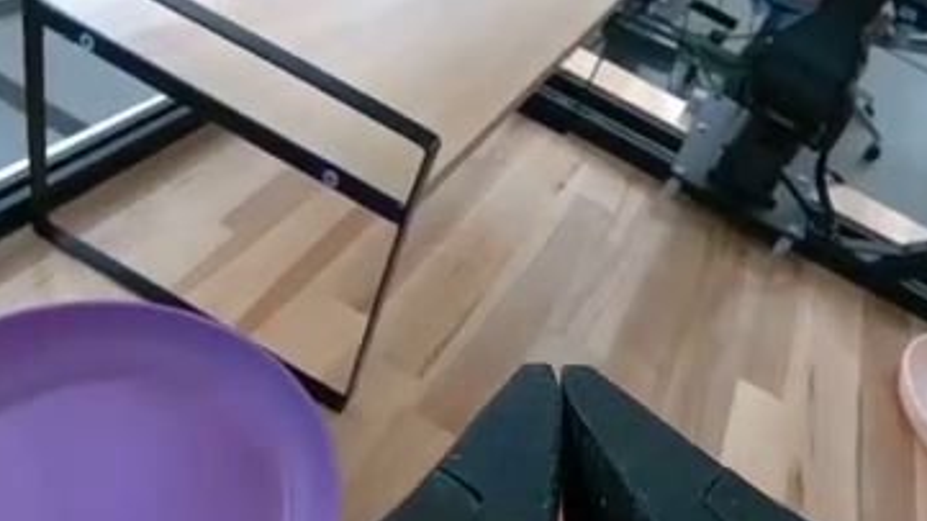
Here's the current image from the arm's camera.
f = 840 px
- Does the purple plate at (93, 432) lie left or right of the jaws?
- Left.
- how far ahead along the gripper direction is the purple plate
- Approx. 23.1 centimetres.
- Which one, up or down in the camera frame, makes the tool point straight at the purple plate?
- Down.
